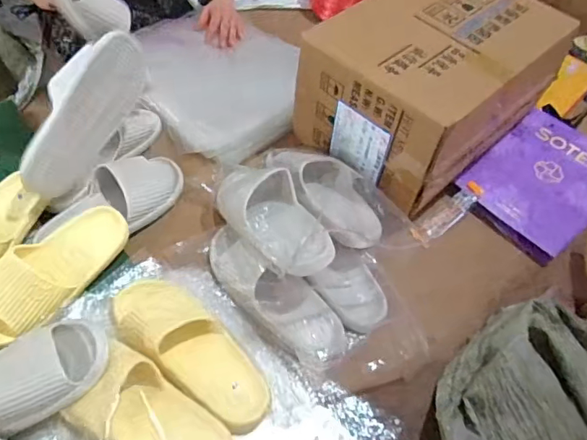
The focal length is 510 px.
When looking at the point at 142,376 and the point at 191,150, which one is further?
the point at 191,150

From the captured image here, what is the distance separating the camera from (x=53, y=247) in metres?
0.703

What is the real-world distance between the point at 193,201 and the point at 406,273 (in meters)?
0.369

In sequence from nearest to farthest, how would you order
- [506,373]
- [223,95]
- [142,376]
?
[142,376]
[506,373]
[223,95]

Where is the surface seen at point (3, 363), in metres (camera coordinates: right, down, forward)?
(-0.338, 0.166, 0.587)

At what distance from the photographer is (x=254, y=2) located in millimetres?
1169

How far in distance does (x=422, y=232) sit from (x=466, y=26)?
1.087 ft

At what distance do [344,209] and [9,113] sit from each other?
0.653m

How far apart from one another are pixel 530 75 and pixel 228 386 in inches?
25.40

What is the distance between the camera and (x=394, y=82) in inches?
28.76

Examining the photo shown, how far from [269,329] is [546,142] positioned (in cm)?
59.8

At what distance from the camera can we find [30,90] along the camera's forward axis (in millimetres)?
944

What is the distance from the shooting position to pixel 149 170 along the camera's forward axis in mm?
845

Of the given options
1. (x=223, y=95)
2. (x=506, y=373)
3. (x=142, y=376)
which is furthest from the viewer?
(x=223, y=95)

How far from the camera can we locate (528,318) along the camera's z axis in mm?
758

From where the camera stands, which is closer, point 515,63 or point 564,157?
point 515,63

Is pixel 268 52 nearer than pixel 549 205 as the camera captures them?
No

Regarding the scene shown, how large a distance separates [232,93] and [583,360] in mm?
732

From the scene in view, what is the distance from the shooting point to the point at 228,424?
0.634 m

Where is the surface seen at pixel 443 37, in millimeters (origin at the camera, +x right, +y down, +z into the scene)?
(229, -281, 785)

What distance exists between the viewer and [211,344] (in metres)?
0.685

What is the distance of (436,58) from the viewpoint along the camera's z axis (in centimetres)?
75.7

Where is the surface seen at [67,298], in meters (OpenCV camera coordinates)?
(-0.317, 0.108, 0.704)
